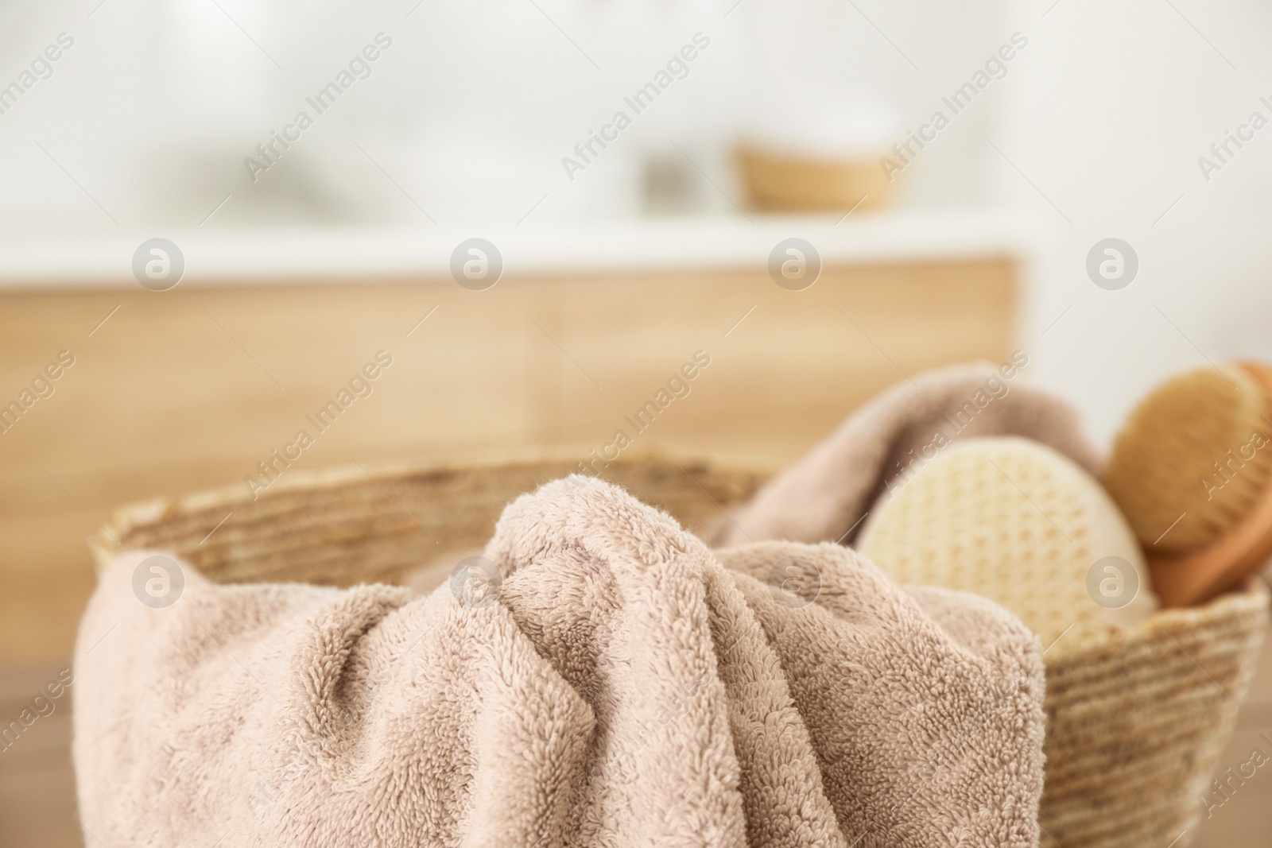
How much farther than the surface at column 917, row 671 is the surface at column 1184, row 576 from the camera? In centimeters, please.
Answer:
13.5
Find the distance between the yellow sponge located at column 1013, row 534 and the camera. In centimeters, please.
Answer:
54.1
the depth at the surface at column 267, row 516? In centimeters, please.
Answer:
61.5
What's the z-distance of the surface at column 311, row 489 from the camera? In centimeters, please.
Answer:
63.6
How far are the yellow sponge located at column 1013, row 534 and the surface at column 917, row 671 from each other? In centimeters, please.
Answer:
13.6
